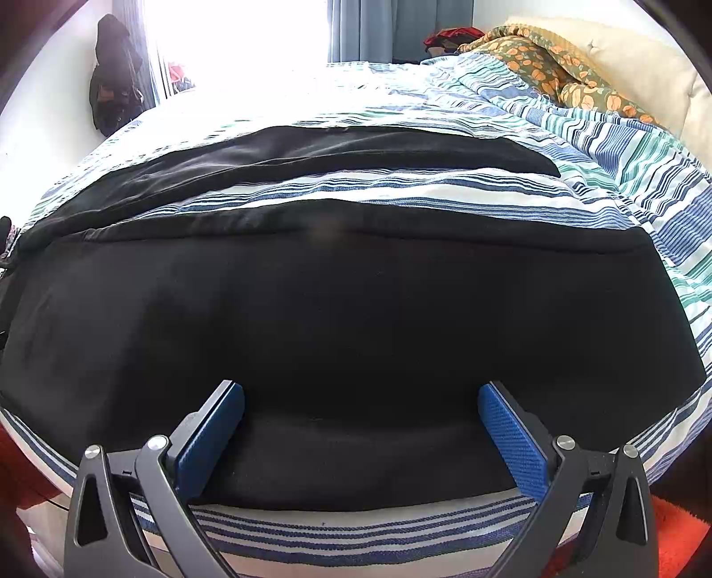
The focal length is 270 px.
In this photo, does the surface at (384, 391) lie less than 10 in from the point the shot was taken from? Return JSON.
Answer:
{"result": true}
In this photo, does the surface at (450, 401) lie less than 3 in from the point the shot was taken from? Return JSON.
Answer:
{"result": false}
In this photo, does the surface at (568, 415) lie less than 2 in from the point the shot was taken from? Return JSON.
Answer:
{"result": false}
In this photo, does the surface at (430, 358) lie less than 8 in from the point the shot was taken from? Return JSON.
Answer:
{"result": true}
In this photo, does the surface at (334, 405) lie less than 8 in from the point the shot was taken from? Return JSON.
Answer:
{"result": true}
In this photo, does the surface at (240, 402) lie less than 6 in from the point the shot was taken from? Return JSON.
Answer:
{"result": true}
